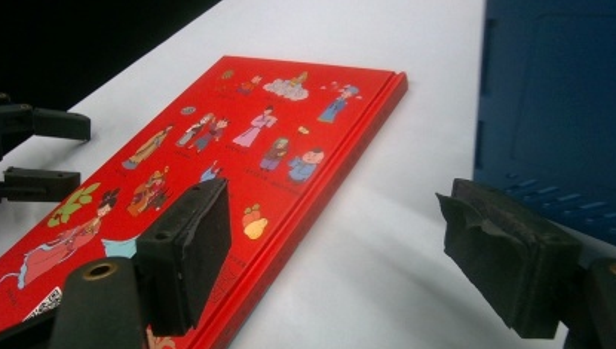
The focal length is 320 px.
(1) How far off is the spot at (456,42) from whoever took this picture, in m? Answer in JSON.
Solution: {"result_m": 0.212}
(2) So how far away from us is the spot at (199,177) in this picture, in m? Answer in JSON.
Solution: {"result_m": 0.188}
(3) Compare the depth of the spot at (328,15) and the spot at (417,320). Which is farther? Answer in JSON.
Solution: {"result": "spot at (328,15)"}
